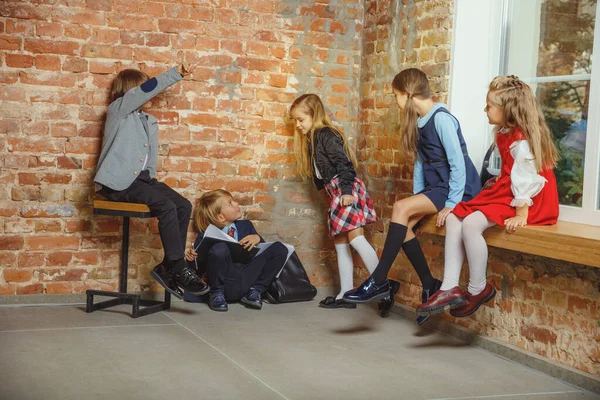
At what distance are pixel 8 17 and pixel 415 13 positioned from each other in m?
2.42

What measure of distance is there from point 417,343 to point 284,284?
1187 millimetres

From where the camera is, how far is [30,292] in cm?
479

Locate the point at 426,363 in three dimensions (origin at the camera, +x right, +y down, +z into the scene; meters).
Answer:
(0.61, 0.79, 3.78)

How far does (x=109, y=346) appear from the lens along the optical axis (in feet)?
12.6

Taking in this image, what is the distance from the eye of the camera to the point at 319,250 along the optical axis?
18.0 ft

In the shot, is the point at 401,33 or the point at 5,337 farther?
the point at 401,33

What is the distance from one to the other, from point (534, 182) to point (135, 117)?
2.34m

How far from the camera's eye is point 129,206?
173 inches

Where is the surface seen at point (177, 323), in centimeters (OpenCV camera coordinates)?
(-69, 70, 443)

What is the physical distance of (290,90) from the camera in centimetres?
534

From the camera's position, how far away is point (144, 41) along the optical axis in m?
4.93

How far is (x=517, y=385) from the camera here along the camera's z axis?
3.48m

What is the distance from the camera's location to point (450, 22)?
4469 mm

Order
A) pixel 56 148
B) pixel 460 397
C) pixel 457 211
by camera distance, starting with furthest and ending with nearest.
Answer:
pixel 56 148, pixel 457 211, pixel 460 397

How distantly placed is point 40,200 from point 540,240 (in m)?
2.94

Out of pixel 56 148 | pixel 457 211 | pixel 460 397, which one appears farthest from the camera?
pixel 56 148

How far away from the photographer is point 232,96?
17.0 ft

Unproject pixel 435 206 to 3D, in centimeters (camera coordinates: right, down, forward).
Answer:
(71, 3, 414)

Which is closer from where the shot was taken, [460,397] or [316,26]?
[460,397]

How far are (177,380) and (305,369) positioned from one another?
0.60 m

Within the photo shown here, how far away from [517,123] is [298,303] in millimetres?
2084

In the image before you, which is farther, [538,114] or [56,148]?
[56,148]
